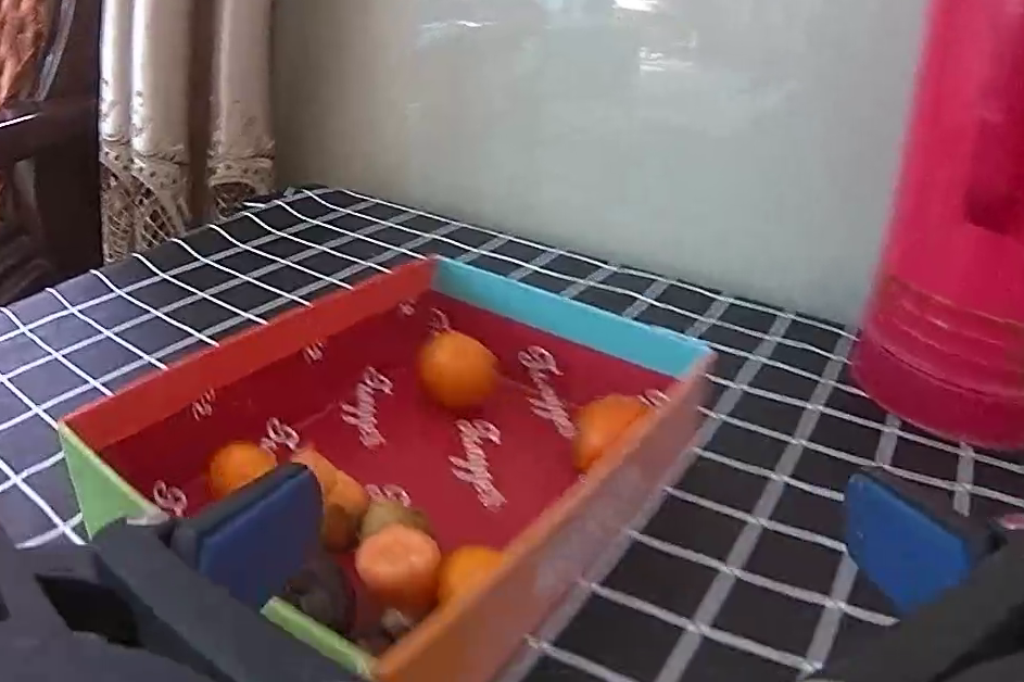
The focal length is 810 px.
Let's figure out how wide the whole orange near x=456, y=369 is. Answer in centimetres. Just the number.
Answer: 4.1
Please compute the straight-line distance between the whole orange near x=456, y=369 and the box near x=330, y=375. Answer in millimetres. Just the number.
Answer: 63
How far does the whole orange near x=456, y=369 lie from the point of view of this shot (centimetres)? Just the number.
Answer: 39.7
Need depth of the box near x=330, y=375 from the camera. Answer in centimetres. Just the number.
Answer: 38.5
